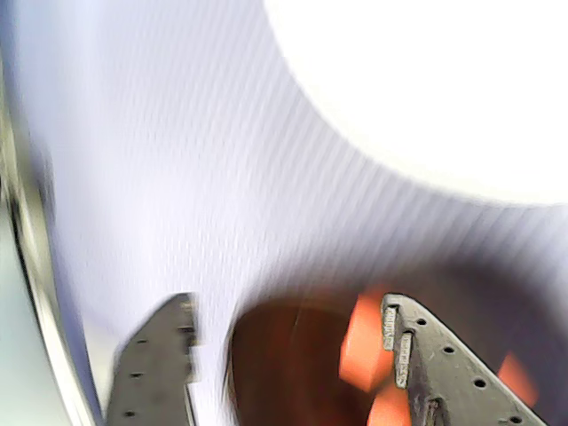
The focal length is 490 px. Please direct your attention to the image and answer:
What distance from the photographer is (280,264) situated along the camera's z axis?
0.962ft
